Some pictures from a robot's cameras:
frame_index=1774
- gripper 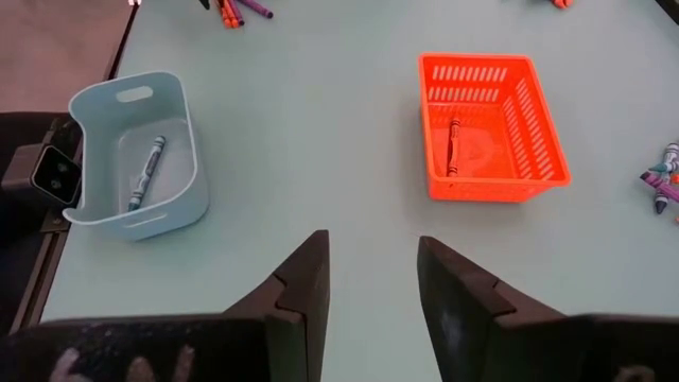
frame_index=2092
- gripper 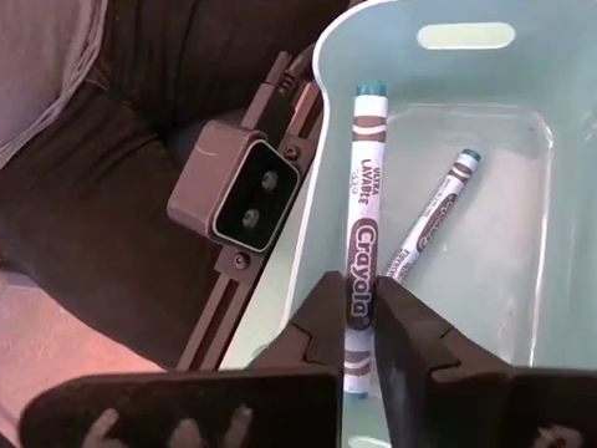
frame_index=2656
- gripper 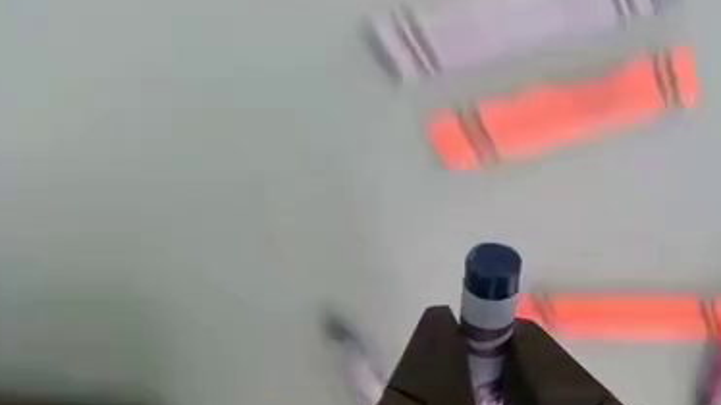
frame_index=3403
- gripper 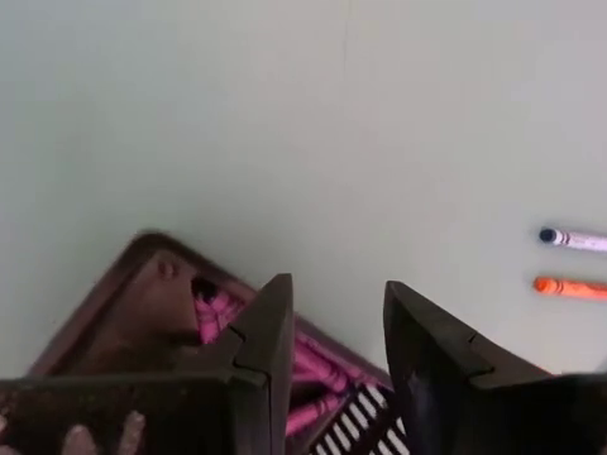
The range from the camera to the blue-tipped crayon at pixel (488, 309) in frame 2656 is 0.092 m.
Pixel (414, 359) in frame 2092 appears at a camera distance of 0.071 m.
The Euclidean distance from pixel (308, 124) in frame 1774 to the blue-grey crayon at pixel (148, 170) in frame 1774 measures 0.170 m.
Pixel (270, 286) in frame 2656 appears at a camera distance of 0.202 m.
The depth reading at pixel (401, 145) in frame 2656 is 0.196 m.
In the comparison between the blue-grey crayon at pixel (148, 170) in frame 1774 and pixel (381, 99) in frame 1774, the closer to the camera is the blue-grey crayon at pixel (148, 170) in frame 1774.
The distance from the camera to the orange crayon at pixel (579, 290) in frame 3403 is 0.249 m.
